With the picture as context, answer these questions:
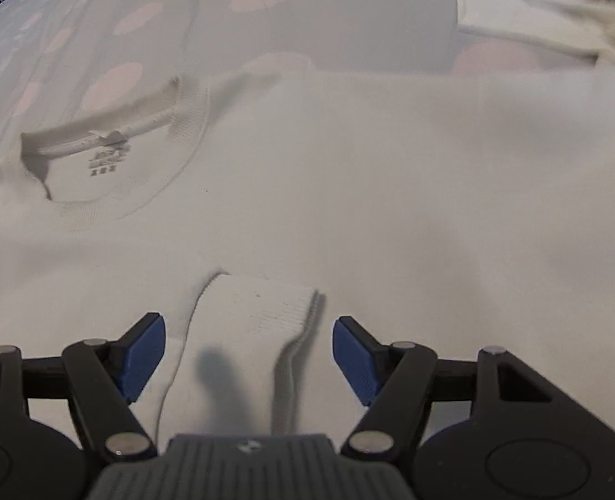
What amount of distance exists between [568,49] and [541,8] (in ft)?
0.172

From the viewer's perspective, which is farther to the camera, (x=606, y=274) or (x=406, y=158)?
(x=406, y=158)

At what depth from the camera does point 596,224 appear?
0.177 metres

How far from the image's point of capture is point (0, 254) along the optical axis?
0.277 metres

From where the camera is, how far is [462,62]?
0.250 metres

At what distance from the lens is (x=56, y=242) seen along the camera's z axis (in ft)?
0.872

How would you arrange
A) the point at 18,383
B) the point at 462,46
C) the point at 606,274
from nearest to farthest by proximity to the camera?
the point at 18,383 < the point at 606,274 < the point at 462,46

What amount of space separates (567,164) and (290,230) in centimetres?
16.3

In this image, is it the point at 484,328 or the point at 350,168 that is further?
the point at 350,168

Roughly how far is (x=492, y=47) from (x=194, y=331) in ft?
0.891

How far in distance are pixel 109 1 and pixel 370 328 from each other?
60.1 cm

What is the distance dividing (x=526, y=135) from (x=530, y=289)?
3.70 inches

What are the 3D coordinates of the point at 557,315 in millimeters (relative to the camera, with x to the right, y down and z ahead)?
(117, 32, 165)

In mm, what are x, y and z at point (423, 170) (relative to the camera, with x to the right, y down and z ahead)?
(64, -43, 219)

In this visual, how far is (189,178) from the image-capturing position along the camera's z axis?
26.1 cm

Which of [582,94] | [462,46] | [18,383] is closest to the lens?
[18,383]

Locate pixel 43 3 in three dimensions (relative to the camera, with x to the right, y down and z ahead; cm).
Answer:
(-57.1, -54.7, 65.6)

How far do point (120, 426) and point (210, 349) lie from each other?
142 millimetres

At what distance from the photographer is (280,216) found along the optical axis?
22.8 centimetres

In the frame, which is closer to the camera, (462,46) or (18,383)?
(18,383)

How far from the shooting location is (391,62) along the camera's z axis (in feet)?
0.873

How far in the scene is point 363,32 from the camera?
291 mm

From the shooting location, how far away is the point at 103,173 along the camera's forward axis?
289 mm
